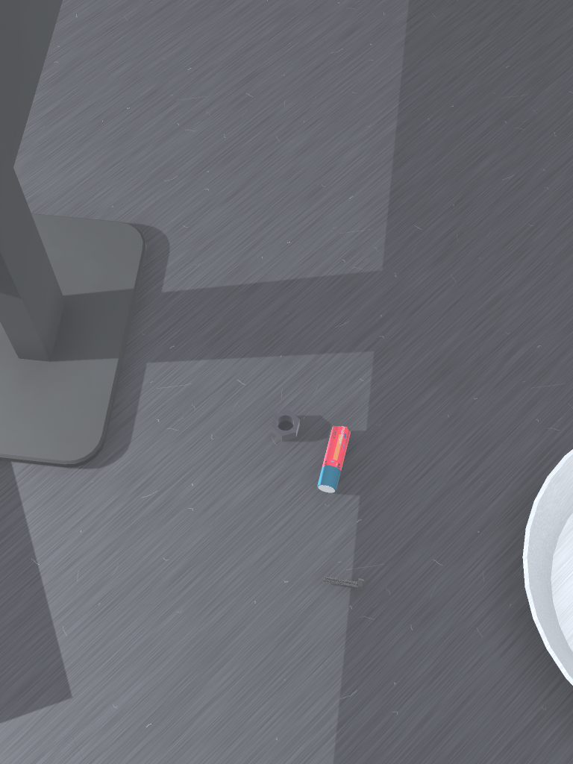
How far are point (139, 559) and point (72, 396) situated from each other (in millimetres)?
139

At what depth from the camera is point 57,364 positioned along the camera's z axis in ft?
2.753

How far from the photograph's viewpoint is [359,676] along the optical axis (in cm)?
73.8

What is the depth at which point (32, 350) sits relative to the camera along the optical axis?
826 millimetres

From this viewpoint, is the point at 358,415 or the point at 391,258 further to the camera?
the point at 391,258

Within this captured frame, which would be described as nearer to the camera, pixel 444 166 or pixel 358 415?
pixel 358 415

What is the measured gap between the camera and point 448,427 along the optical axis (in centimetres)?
82.0

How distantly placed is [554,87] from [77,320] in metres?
0.473

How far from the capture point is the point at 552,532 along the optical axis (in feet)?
2.513

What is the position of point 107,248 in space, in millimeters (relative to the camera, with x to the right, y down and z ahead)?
(-147, -109, 887)

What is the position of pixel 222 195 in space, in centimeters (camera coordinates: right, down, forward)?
(-5.4, -16.0, 92.2)

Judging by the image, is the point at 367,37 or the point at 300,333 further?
the point at 367,37

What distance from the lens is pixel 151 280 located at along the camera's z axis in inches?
34.80

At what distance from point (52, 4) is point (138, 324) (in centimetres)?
25.7

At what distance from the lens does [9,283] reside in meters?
0.739

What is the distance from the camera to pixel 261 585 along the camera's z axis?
76.7cm

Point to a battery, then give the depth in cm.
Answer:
[333, 459], 79.5 cm

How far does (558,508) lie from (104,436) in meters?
0.337
